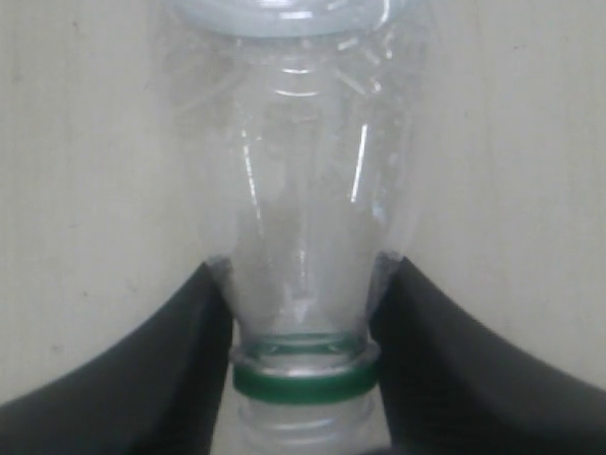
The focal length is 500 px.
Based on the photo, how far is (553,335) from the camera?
13.9 centimetres

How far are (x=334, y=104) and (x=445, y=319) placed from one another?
0.071m

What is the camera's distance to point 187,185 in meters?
0.148

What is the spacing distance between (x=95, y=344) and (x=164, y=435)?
3.21 inches

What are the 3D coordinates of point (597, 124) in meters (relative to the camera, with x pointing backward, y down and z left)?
(-0.139, -0.029, -0.081)

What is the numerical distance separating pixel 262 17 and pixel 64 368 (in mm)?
118

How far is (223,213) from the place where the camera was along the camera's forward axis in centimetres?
14.2

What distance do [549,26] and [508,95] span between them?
23mm

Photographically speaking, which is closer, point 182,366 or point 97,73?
point 182,366

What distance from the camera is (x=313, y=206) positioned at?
0.444 feet

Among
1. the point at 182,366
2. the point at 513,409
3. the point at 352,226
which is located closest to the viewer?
the point at 513,409

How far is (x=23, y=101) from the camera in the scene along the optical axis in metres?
0.154

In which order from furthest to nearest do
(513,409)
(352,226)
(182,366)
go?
(352,226)
(182,366)
(513,409)

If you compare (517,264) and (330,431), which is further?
(517,264)

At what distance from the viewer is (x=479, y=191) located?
0.142 m

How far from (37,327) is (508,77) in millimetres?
156

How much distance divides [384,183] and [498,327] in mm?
50

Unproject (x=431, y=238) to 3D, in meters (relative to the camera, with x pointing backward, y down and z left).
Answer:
(-0.142, 0.003, -0.037)

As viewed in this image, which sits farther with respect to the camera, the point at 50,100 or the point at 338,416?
the point at 50,100

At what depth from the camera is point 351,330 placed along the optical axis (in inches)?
4.24

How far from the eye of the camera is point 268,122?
5.48 inches

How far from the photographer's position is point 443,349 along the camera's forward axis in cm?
7.9

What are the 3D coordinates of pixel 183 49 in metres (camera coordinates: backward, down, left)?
(-0.145, -0.053, 0.035)
